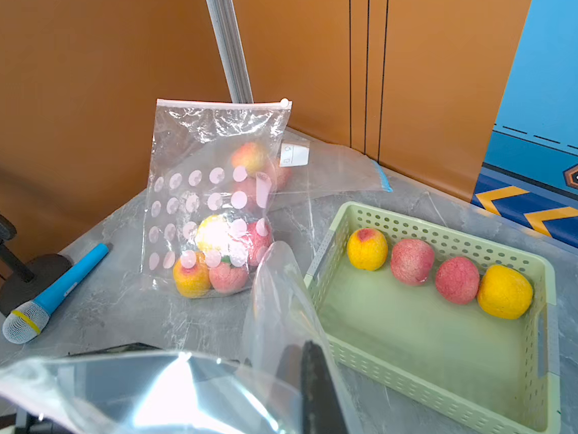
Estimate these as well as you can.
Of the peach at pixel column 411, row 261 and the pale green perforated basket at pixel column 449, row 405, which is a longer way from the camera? The peach, I'd say.
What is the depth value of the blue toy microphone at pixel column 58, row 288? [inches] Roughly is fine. 22 inches from the camera.
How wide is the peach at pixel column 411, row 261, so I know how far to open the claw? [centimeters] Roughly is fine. Somewhere near 6 centimeters.
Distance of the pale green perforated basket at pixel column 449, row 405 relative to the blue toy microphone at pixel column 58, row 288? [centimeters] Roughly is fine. Approximately 60 centimeters.
